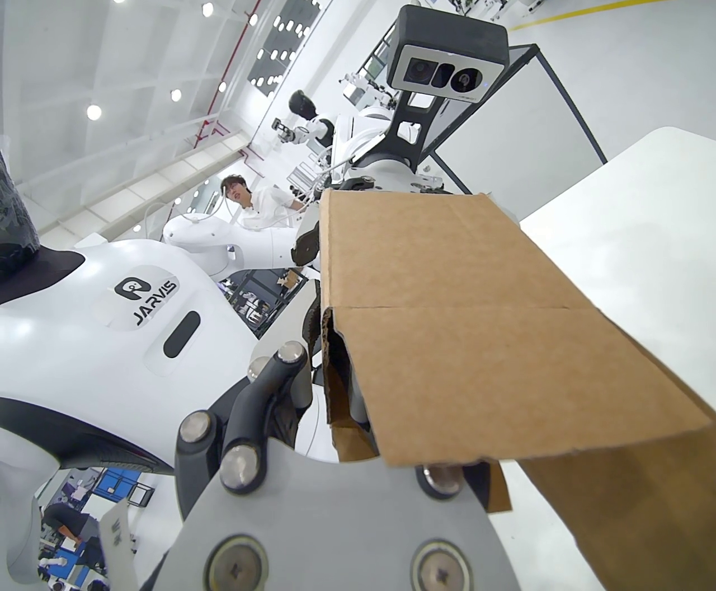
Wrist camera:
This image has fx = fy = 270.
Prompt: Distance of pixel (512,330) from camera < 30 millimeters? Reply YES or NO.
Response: NO.

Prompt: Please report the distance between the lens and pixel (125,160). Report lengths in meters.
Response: About 4.652 meters.

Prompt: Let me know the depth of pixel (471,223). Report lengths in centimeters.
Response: About 11.3 centimeters.

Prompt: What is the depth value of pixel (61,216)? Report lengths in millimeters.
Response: About 4001 millimeters.

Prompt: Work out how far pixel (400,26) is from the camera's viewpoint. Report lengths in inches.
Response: About 5.7 inches.

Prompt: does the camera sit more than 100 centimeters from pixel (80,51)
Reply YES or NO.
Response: YES.

